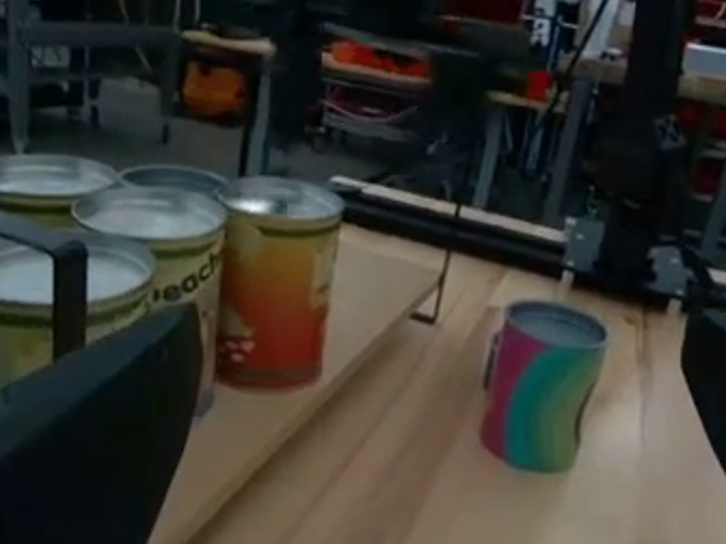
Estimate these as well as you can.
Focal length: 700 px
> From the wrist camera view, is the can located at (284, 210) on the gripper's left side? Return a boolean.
True
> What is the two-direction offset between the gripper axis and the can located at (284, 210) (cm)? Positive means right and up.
-6.8, -6.0
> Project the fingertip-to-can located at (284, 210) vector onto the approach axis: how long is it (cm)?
24.4
